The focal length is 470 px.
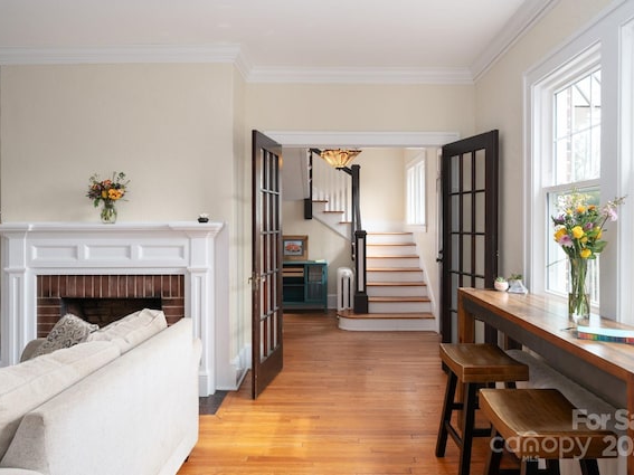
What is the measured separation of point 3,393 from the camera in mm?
1433

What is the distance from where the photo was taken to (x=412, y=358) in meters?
4.77

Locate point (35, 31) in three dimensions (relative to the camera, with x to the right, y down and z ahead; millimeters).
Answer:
(-2144, -1567, 3674)

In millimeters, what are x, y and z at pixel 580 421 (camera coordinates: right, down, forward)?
(982, 686, 1738)

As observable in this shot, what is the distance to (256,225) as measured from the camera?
376 cm

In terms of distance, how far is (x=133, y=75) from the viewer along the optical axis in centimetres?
404

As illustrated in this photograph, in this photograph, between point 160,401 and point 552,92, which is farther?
point 552,92

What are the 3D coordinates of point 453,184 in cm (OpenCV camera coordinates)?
(130, -50, 448)

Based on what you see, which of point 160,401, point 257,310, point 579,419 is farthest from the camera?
point 257,310

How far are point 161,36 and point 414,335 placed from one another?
417 centimetres

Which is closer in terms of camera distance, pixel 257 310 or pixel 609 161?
pixel 609 161

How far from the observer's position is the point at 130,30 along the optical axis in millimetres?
3652

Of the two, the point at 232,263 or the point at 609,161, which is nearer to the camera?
the point at 609,161

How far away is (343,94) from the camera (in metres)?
4.49

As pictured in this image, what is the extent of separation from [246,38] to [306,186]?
3.97 metres

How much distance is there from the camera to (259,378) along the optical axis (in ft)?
12.4

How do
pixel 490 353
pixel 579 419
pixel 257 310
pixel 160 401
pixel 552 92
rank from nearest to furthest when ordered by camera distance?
pixel 579 419, pixel 160 401, pixel 490 353, pixel 552 92, pixel 257 310

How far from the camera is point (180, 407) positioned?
2460 millimetres

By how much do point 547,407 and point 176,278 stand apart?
2.91m

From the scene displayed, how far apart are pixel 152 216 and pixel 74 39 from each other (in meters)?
1.51

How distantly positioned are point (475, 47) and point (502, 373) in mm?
2749

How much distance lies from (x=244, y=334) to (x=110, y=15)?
279 centimetres

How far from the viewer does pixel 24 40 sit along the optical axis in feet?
12.6
